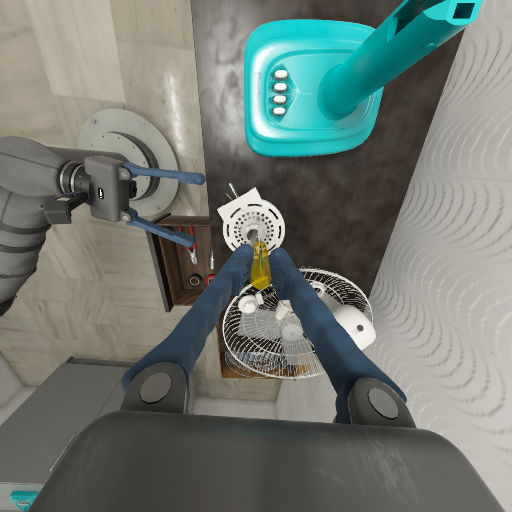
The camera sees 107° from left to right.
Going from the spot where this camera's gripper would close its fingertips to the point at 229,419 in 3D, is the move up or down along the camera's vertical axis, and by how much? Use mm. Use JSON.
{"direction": "down", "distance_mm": 38}

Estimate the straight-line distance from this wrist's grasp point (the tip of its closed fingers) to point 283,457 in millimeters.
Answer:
141

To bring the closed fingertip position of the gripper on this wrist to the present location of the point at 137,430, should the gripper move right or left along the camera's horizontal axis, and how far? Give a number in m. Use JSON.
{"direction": "left", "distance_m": 0.032}

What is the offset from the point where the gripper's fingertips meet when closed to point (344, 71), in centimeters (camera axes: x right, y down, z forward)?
(11.0, -24.3, 6.5)

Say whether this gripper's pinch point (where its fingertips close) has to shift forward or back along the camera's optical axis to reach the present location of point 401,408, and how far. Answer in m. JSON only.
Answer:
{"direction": "back", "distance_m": 0.113}

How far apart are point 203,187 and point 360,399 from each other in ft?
3.978

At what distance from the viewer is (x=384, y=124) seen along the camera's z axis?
365 millimetres

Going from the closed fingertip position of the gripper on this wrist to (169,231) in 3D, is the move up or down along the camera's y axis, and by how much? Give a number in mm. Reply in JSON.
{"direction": "up", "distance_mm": 54}

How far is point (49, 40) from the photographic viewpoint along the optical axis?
85.4 centimetres

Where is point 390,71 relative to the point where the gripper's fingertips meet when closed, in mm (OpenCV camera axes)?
(131, -191, 11)

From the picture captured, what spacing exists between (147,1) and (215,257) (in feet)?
3.901

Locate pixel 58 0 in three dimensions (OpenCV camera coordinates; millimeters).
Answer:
(-845, -1094, 800)

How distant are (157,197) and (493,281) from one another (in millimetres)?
1345

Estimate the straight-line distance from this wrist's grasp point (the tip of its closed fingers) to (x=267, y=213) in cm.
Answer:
16.0

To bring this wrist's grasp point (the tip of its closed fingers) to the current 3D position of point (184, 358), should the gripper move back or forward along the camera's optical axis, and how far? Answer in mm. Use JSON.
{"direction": "back", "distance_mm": 100}

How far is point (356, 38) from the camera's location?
287 millimetres

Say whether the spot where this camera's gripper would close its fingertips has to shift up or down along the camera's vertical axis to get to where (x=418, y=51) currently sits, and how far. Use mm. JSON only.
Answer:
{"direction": "up", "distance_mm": 177}

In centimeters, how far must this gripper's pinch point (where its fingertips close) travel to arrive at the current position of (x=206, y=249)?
64.7

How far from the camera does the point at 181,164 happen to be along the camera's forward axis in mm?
1074

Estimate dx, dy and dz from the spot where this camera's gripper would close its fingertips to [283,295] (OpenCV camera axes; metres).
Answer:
(0.017, 0.026, -0.031)
